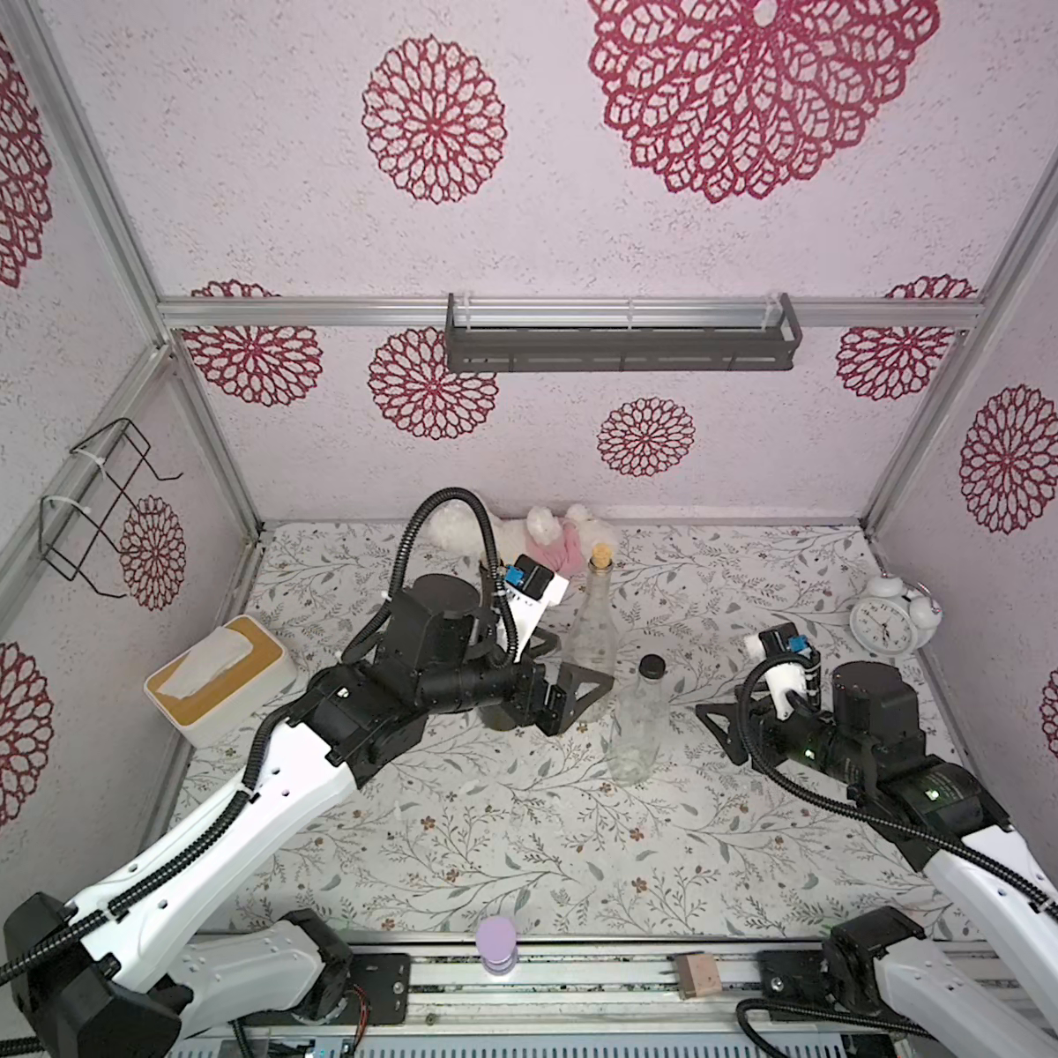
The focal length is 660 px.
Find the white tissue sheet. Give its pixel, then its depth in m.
(215, 651), 0.989 m
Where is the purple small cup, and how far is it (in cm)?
(497, 936), 70.6 cm
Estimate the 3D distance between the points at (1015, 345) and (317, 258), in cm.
98.0
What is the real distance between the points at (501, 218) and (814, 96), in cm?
39.1
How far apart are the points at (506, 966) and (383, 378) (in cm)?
85.2
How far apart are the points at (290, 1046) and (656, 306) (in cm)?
105.2
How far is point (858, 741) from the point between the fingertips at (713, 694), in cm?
19.9
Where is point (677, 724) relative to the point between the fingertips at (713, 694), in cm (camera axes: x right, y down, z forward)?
0.4, 7.9, 20.9
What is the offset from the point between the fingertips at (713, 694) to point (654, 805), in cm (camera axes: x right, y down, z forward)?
-4.3, 17.5, 13.7
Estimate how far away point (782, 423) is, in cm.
112.5
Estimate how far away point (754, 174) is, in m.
0.829
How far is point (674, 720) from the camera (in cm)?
98.3
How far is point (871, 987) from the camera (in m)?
0.655
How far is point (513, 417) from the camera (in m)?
1.108
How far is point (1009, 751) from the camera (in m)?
0.947
